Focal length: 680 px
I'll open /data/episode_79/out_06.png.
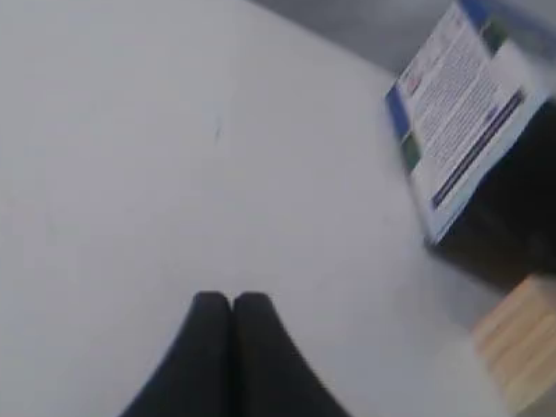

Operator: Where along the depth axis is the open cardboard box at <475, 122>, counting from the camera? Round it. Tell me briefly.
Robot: I'd say 51 centimetres.
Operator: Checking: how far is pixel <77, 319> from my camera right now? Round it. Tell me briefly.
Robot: About 30 centimetres.
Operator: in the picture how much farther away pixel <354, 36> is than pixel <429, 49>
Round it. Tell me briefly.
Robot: About 17 centimetres.
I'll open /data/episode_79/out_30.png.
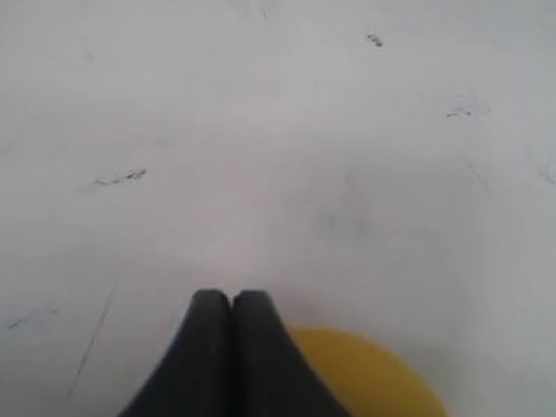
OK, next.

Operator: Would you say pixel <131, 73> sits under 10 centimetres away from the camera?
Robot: No.
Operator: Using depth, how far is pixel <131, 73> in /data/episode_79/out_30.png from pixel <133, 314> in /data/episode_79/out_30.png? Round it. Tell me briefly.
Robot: It comes to 10 centimetres.
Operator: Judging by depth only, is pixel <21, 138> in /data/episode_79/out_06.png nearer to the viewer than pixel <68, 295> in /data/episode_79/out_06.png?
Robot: No.
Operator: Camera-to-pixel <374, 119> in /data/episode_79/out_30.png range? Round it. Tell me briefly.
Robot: It's 24 centimetres away.
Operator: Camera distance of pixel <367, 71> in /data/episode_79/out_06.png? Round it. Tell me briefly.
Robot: It's roughly 75 centimetres from the lens.
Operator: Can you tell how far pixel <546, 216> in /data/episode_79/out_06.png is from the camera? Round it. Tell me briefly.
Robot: About 58 centimetres.
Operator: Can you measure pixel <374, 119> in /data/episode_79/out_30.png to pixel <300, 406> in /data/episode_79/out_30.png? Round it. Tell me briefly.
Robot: 16 centimetres
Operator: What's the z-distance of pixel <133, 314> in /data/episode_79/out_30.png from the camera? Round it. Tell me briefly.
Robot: About 20 centimetres from the camera.
